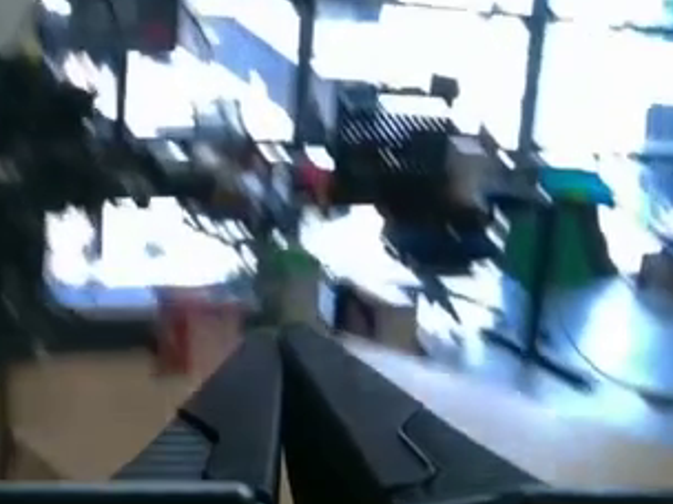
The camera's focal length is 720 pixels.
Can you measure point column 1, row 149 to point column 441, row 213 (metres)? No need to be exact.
2.5m
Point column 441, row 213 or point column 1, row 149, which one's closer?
point column 1, row 149
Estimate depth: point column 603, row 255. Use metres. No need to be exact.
4.4m
